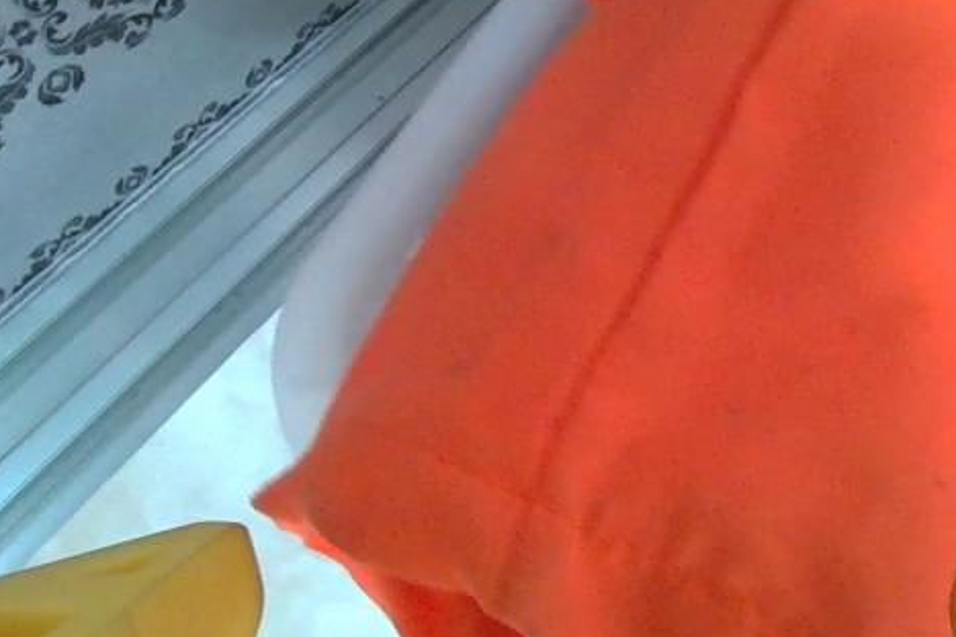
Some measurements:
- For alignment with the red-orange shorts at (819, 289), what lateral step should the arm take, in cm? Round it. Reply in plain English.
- For the fingers to line up with the red-orange shorts at (819, 289), the hand should shift 3 cm right.
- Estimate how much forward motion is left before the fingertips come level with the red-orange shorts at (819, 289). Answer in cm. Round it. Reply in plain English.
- The along-axis distance from the fingertips to the red-orange shorts at (819, 289) works out to 4 cm.
